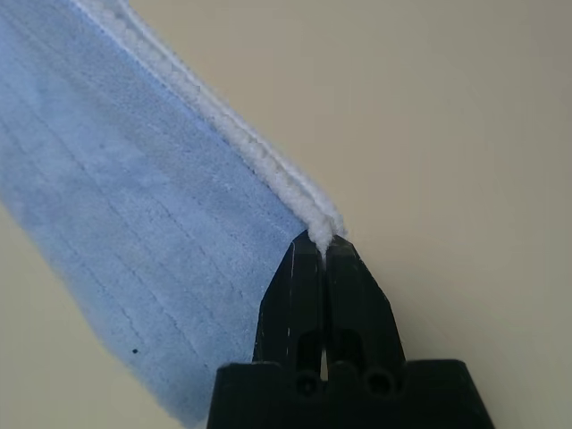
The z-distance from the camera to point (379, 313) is 8 centimetres.
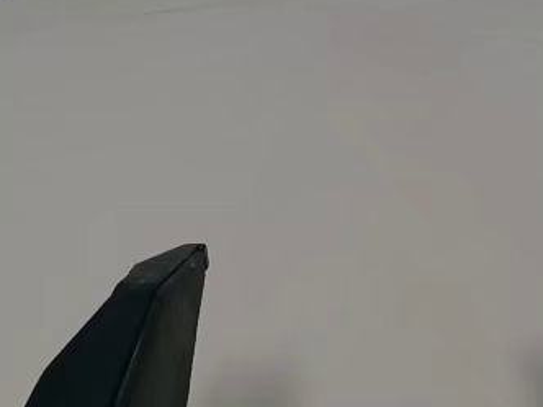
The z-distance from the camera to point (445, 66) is 32 centimetres.
